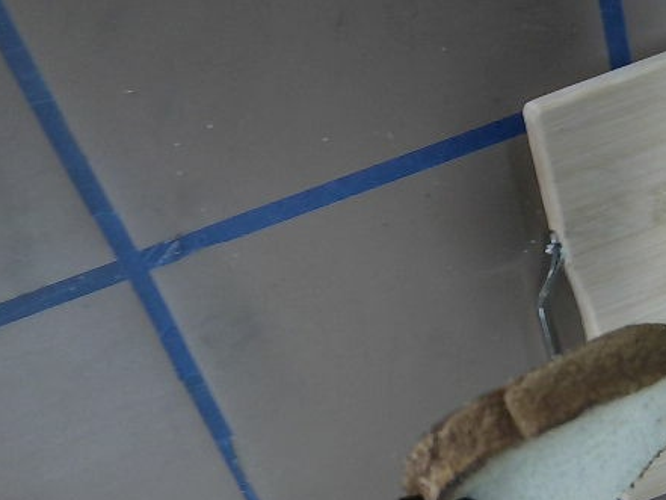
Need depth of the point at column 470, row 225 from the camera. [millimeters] 330 mm.
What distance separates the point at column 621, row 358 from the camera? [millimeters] 164 mm.
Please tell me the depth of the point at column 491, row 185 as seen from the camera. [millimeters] 324 mm.
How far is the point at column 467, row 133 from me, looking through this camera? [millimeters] 316 mm.
